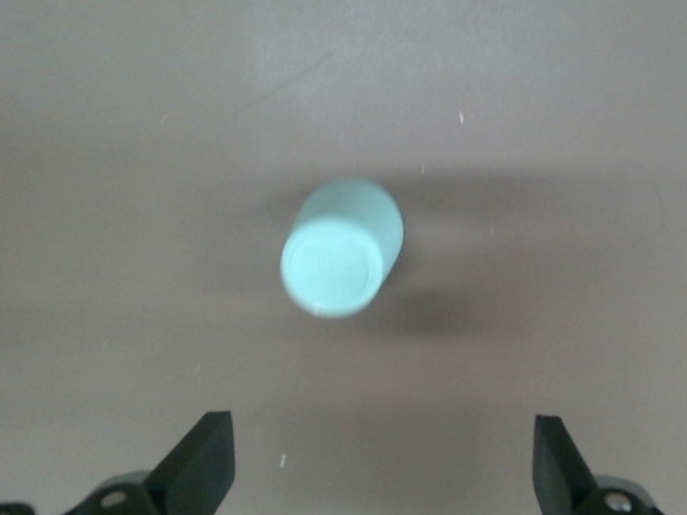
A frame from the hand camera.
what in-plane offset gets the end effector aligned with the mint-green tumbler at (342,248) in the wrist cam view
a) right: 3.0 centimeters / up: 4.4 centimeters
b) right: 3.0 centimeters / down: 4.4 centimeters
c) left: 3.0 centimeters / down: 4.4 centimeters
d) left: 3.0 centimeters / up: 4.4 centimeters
d
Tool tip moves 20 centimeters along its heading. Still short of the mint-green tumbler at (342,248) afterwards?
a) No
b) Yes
a
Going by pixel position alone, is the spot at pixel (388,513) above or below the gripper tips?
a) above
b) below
b
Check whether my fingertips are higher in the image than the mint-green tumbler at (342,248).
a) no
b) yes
a
